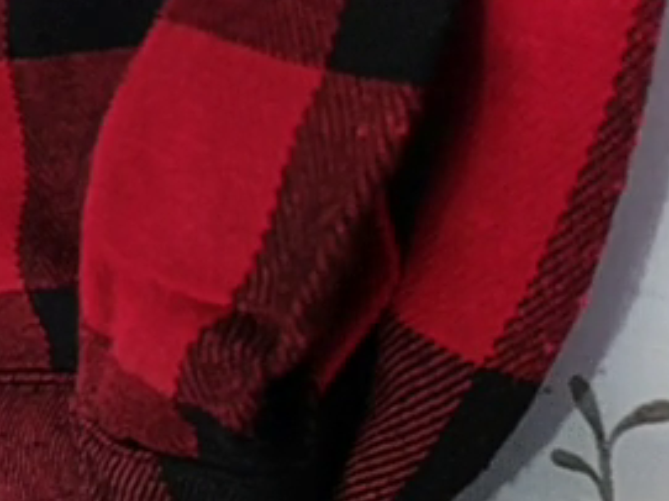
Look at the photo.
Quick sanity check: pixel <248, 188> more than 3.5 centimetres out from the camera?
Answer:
Yep.
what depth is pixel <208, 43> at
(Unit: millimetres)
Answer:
Approx. 85 millimetres.
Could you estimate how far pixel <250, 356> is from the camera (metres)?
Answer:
Approx. 0.085 metres.
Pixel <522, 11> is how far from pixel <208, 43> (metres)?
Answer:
Approx. 0.032 metres.
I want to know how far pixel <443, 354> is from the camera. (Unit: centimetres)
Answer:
Approx. 8.6 centimetres.
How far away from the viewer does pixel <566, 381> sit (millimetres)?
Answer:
Approx. 92 millimetres.
